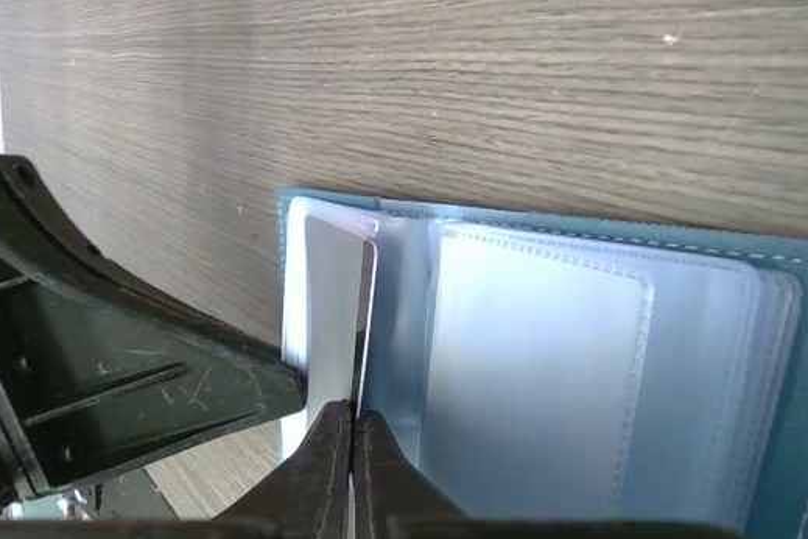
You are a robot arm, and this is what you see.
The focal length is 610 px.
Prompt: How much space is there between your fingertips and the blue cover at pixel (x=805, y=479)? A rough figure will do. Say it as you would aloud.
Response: ninety-one millimetres

